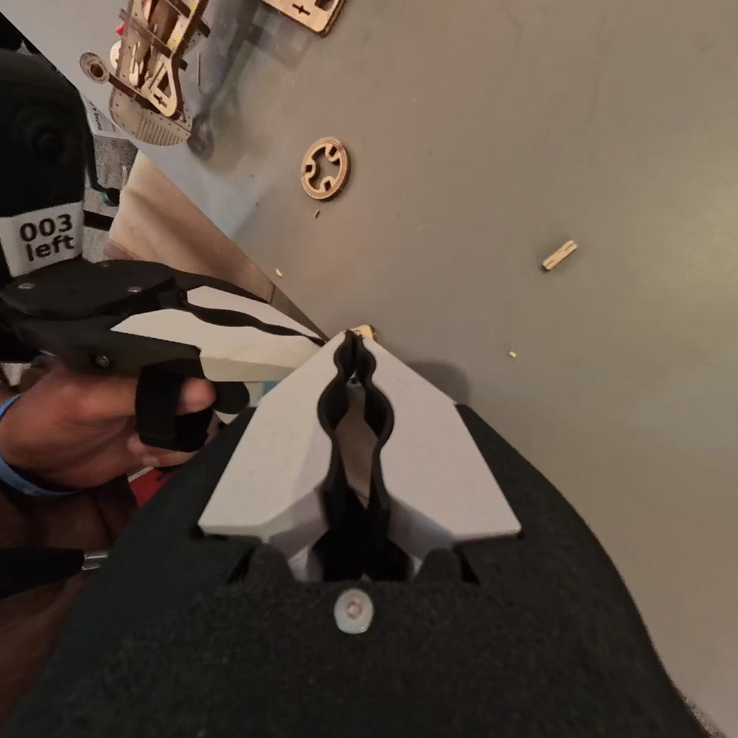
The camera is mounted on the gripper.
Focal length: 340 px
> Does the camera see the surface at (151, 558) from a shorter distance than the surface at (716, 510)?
Yes.
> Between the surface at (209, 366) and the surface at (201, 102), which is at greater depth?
surface at (201, 102)
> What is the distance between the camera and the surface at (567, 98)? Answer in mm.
114
